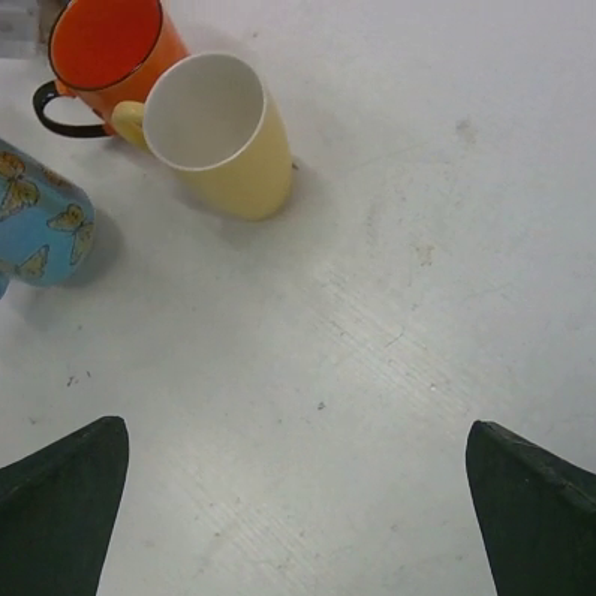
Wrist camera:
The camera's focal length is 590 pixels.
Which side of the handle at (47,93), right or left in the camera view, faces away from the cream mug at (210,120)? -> left
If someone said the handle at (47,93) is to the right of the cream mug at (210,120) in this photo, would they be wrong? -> yes
